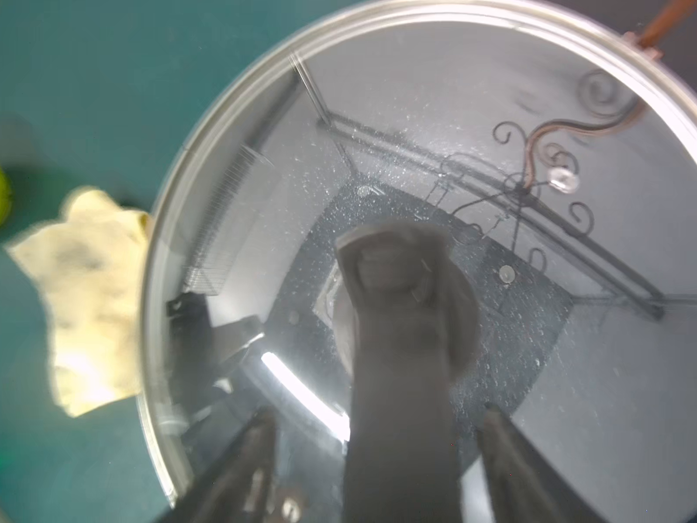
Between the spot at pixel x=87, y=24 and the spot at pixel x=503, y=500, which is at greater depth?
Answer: spot at pixel x=87, y=24
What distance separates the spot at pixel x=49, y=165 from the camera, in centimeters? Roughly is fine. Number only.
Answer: 35
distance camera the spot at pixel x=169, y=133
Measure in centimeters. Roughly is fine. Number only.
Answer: 31
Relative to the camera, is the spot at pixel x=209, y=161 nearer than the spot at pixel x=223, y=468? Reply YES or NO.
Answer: NO
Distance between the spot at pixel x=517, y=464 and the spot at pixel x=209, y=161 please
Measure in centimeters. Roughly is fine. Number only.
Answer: 20
